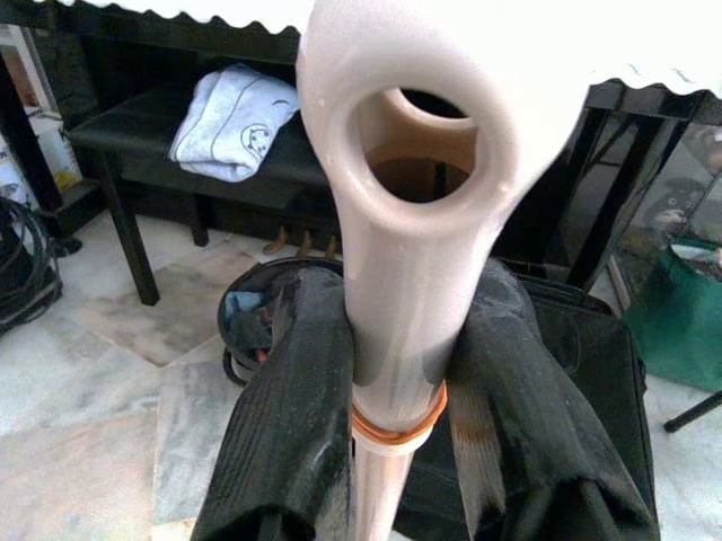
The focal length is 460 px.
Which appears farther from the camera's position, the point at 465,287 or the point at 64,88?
the point at 64,88

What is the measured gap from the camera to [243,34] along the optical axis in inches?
27.47

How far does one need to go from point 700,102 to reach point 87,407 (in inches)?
44.64

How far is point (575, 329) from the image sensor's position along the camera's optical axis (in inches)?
32.44

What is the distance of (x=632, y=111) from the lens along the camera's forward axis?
0.641 meters

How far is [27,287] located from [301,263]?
619mm

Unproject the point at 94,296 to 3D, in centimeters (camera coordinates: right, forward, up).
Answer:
(-65.2, 110.2, -7.0)

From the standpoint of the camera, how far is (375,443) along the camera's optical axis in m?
0.109

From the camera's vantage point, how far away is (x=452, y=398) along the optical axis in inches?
3.38

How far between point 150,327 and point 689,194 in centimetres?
126.4

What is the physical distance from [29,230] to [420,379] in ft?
3.803

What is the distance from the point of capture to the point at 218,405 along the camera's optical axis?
0.918 metres

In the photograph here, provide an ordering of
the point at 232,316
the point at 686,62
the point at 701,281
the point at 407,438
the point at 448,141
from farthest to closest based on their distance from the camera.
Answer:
the point at 701,281
the point at 232,316
the point at 686,62
the point at 407,438
the point at 448,141

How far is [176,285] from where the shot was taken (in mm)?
1157

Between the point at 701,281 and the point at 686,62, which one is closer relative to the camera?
the point at 686,62

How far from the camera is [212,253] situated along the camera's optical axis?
4.144 feet

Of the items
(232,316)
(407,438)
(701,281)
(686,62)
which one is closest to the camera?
(407,438)

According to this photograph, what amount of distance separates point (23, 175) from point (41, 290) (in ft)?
1.161

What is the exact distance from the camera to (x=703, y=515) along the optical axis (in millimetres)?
830

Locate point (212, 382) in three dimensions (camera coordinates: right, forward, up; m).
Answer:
(-0.318, 0.954, -0.238)

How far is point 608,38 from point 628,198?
13.15 inches

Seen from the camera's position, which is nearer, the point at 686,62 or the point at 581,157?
the point at 686,62

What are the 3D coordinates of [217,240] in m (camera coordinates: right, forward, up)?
(-0.420, 1.302, 0.077)
